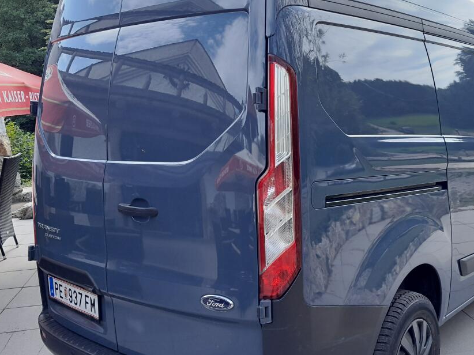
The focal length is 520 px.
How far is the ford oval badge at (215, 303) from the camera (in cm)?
186.0
